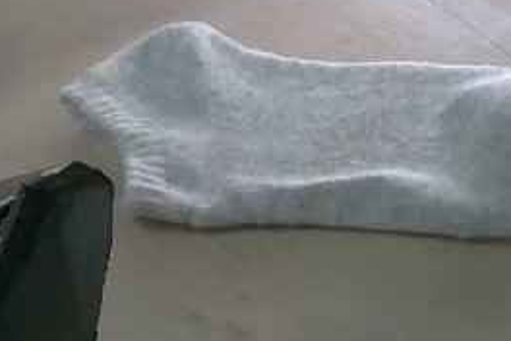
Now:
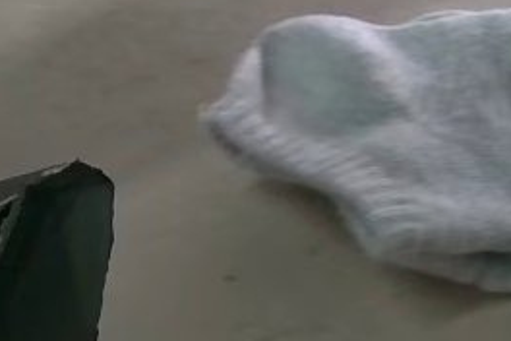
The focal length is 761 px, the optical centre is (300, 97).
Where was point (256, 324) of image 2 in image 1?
hidden
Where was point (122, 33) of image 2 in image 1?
out of view
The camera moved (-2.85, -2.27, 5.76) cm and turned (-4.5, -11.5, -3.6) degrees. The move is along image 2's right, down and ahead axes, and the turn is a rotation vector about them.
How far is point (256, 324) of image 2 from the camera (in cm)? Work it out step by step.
Match in image 1: hidden, so can't triangulate
Estimated depth ≈ 16.7 cm
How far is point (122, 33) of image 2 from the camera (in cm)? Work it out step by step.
Match in image 1: out of view, so can't triangulate
Estimated depth ≈ 24.6 cm
